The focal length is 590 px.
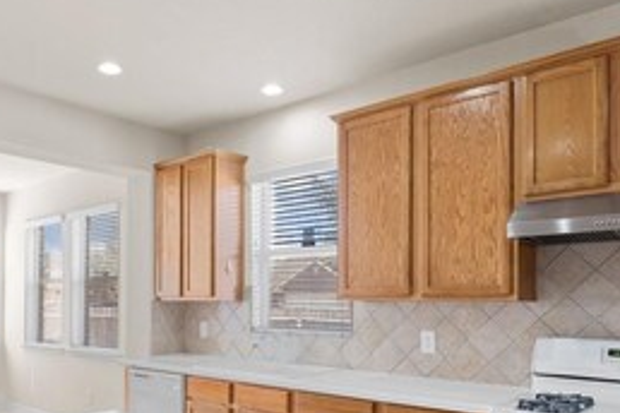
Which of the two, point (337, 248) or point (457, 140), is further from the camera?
point (337, 248)

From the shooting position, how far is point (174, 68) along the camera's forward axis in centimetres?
370

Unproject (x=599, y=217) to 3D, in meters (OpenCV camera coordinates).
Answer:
(1.16, 0.08, 2.63)

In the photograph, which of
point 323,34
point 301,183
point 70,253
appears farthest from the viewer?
point 70,253

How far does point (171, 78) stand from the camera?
3838 mm

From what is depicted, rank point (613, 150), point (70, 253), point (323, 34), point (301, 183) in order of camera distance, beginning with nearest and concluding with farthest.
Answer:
1. point (613, 150)
2. point (323, 34)
3. point (301, 183)
4. point (70, 253)

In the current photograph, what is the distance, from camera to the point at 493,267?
2992 mm

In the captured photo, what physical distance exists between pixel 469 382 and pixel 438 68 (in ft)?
5.85

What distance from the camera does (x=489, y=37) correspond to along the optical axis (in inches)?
137

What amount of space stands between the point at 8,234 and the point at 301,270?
189 inches

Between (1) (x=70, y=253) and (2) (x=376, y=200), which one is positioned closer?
(2) (x=376, y=200)

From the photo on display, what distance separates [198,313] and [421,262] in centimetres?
227

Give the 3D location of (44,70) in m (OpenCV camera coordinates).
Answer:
(-1.63, -0.78, 3.62)

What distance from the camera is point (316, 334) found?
13.0ft

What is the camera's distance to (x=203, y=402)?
3638 mm

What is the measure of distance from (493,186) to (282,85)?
160 cm

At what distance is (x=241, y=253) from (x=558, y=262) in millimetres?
2166

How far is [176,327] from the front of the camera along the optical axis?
485 centimetres

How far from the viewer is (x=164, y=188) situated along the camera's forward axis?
4.71 metres

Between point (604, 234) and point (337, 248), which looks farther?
point (337, 248)

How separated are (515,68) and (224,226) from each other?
2.13m

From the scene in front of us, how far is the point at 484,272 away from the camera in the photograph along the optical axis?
301 cm

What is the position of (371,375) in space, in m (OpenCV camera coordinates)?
(0.35, 1.05, 3.52)
